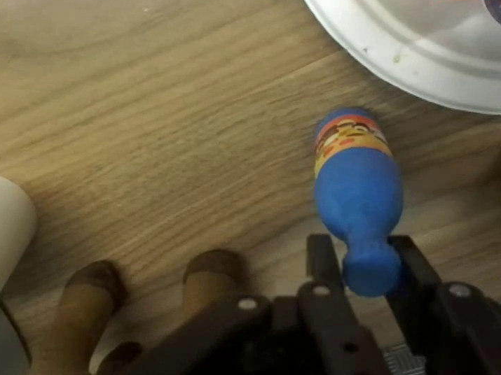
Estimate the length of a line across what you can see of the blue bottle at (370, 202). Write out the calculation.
Actual span: about 3.0 cm
Endpoints: (315, 202), (402, 202)
Span in pixels = 402 - 315 = 87 px
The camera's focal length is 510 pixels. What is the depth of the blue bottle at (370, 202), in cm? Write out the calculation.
Depth = focal length * actual span / span in pixels = 510 * 3.0 / 87 = 17.6 cm
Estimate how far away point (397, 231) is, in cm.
26.7
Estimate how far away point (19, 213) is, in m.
0.25
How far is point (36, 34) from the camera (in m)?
0.23
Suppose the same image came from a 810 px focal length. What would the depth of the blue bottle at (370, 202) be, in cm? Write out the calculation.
Depth = focal length * actual span / span in pixels = 810 * 3.0 / 87 = 27.9 cm
